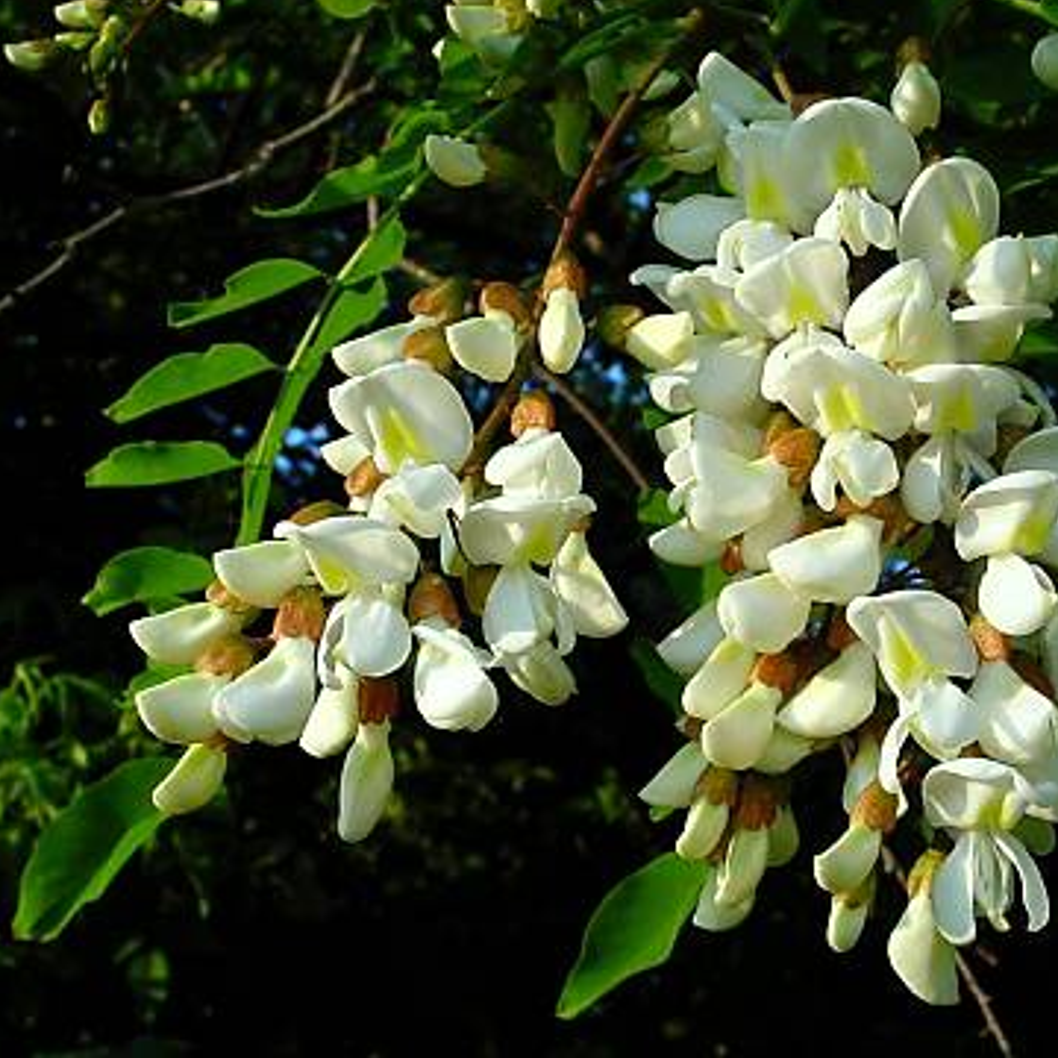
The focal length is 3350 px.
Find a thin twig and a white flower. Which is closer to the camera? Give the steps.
Thin twig: at (598, 427), depth ≈ 54.1 cm
White flower: at (921, 671), depth ≈ 44.1 cm
Depths: 44.1 < 54.1
Closer: white flower
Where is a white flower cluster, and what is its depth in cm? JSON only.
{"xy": [874, 521], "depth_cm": 44.8}
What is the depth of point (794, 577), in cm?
44.2
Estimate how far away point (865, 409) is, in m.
0.447
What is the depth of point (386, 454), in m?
0.465
